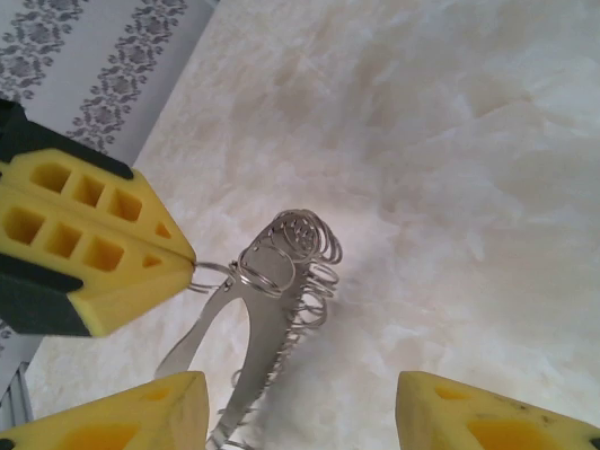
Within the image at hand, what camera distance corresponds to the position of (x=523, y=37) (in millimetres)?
263

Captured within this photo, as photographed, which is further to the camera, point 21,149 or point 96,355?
point 96,355

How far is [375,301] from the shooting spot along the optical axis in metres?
0.261

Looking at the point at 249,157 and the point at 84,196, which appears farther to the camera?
the point at 249,157

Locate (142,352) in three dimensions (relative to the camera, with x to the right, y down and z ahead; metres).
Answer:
(-0.156, 0.127, 0.439)

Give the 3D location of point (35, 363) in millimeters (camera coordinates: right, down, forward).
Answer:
(-405, 213, 674)

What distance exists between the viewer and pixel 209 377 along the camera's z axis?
34.5 centimetres

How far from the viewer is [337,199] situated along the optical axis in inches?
12.76

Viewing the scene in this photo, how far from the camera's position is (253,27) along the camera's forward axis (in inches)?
23.63

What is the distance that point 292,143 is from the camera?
0.400m

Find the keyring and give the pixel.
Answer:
(261, 334)

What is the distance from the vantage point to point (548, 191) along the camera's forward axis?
0.213m

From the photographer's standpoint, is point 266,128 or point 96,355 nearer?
point 266,128

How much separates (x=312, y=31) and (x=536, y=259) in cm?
35.6

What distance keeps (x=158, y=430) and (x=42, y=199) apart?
3.72 inches

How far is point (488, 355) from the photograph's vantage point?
0.202m

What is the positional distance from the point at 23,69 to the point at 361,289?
66.3 cm

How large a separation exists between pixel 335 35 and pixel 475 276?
29.7 centimetres
